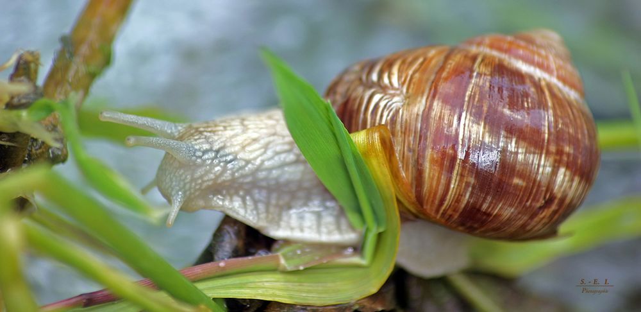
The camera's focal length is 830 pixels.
By my estimate, the surface at [526, 144] is 0.130m from the camera.
By my estimate, the surface at [412, 106] is 0.133m from the camera.
By my estimate, the green grass blade at pixel [315, 135] is 0.124m from the camera.
